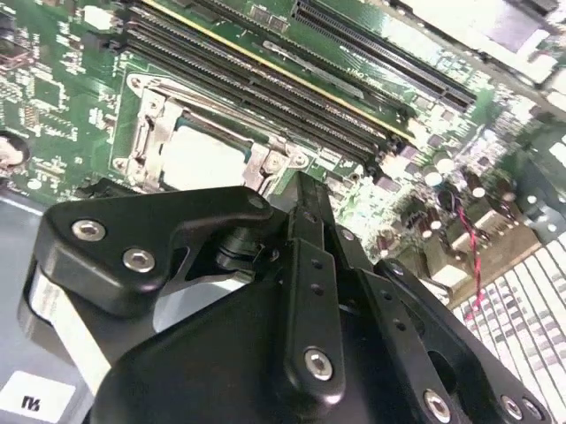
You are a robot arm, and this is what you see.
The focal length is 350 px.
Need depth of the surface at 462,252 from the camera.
20.7 centimeters
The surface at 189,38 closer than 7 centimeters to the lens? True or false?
false
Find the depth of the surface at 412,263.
21.8 centimeters
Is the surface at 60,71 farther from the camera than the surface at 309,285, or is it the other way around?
the surface at 60,71
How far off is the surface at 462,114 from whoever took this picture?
17.2 centimeters
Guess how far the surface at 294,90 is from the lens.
17.3 centimeters
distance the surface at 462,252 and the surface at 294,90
13.6 centimeters
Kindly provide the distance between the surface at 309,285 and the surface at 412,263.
15.4 centimeters
